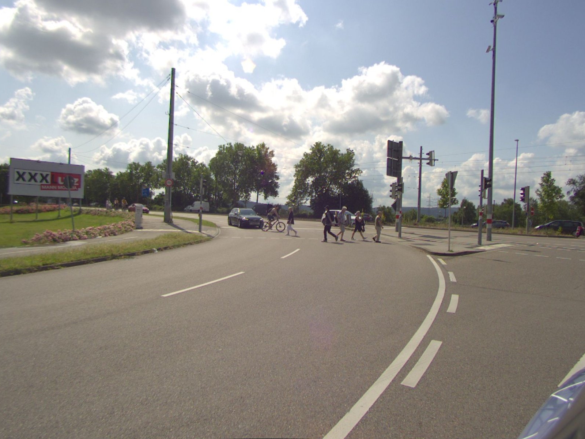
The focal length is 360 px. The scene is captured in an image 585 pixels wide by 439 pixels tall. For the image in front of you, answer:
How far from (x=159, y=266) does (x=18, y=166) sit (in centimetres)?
4396

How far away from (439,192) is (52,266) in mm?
57359

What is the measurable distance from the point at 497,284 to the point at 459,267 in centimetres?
230

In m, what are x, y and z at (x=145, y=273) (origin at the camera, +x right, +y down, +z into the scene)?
(-3.46, 1.23, 8.36)

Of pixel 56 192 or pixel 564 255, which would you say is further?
pixel 56 192

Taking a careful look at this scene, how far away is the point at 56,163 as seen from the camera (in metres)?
44.2

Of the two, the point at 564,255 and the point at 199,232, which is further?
the point at 199,232

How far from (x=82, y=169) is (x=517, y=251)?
48.7 metres

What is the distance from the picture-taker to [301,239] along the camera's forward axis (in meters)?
18.6

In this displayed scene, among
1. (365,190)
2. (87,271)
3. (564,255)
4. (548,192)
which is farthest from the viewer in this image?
(365,190)

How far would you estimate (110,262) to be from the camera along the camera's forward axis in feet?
32.6

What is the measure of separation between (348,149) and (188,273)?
66.0 m

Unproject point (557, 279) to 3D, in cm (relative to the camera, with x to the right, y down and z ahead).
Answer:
(618, 135, 888)

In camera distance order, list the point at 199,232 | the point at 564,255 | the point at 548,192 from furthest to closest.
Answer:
the point at 548,192 > the point at 199,232 > the point at 564,255

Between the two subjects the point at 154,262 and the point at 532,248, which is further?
the point at 532,248

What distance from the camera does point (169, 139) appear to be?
28088mm

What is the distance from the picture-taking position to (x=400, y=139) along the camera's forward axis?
25982 mm

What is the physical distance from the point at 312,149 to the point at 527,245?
2173 inches

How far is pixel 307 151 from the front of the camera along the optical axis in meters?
74.3

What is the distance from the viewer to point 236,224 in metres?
29.9

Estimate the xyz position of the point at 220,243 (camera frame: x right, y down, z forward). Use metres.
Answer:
(-3.22, 1.00, 15.95)

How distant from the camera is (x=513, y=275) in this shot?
9301 mm

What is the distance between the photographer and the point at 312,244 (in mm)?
16294
